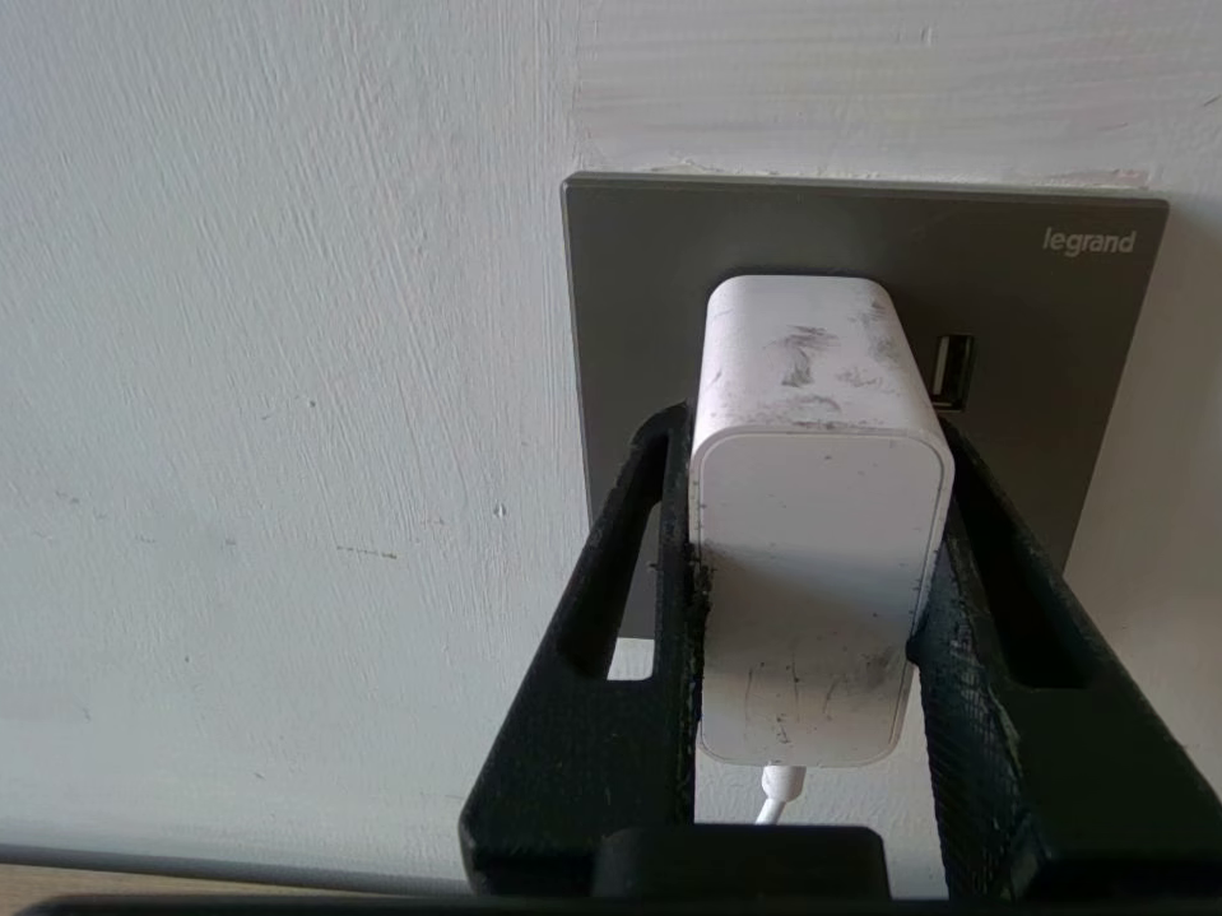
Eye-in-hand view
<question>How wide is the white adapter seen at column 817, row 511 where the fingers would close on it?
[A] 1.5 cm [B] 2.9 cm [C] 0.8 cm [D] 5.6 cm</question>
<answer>[B] 2.9 cm</answer>
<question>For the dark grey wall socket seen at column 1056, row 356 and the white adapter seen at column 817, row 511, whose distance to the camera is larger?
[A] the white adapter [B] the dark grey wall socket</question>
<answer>[B] the dark grey wall socket</answer>
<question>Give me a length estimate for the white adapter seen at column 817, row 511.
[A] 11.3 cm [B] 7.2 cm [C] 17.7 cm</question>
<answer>[B] 7.2 cm</answer>
